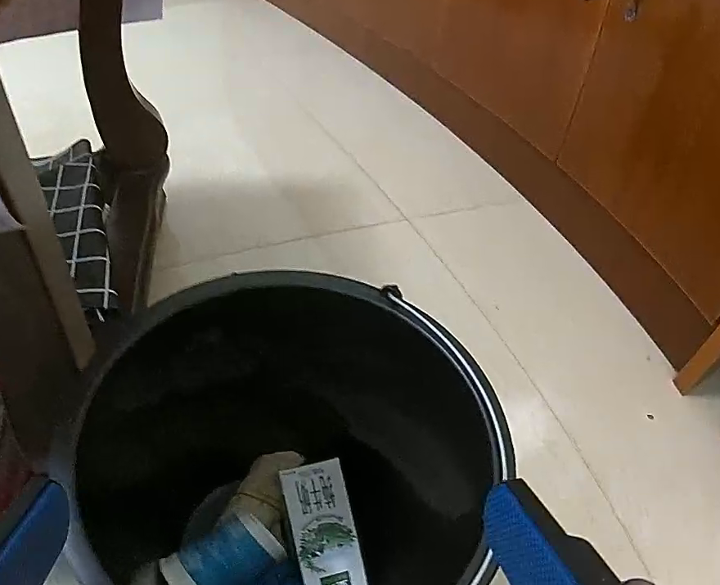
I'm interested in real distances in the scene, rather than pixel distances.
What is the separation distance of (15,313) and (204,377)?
5.43 inches

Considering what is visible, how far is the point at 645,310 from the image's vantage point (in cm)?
70.4

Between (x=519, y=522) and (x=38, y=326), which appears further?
(x=38, y=326)

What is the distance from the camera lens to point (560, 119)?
0.765m

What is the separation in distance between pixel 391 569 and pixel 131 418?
228 mm

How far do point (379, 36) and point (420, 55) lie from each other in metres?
0.194

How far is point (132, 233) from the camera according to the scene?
541 millimetres

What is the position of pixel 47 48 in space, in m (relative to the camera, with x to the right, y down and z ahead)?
(-0.939, -0.807, 1.225)

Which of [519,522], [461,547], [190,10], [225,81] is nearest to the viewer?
[519,522]

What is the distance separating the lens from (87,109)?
0.930 metres

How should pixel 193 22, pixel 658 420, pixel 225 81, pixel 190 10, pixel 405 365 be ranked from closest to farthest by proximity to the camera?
1. pixel 405 365
2. pixel 658 420
3. pixel 225 81
4. pixel 193 22
5. pixel 190 10

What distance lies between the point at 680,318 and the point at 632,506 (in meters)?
0.297

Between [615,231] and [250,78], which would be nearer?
[615,231]

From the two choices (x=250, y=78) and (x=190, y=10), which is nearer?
(x=250, y=78)

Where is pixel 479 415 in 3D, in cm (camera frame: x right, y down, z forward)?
(6.8, 6.7, 27.2)

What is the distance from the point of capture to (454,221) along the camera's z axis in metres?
0.811

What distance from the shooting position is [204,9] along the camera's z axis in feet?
5.362

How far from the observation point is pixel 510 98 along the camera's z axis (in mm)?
856

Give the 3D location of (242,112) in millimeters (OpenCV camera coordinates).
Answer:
(-234, -382, 988)

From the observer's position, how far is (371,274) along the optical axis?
0.687 metres

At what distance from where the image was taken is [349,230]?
748 millimetres

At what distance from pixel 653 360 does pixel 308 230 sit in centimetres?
56.4

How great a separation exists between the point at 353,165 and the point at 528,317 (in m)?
0.413
